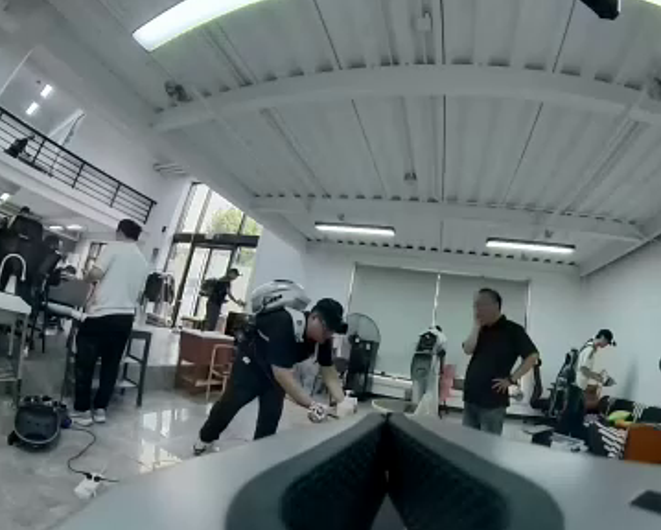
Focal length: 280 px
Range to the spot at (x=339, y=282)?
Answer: 506 centimetres
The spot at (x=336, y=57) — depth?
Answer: 169 centimetres
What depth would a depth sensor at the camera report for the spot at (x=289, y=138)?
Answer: 270 centimetres
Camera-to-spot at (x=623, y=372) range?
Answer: 225 centimetres
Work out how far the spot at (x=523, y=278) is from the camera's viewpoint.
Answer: 403 centimetres
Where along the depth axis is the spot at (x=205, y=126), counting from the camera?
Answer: 270 centimetres
